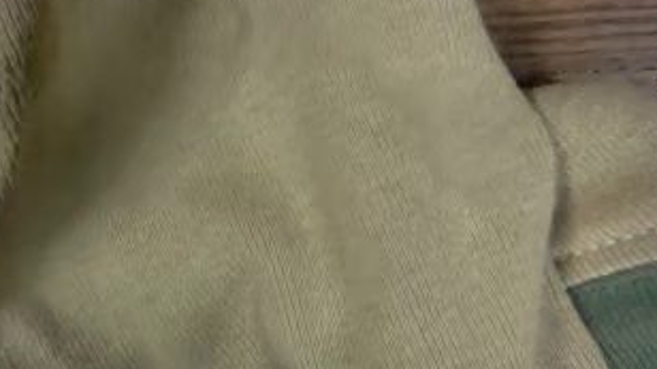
Camera distance of the spot at (201, 340)? Answer: Somewhere near 9.9 cm.
Looking at this photo, what's the depth of the spot at (146, 118)? Answer: 9.8 cm, roughly.
How far does the spot at (502, 163) lie from the point of view of this shot? Answer: It's about 9.6 cm away.
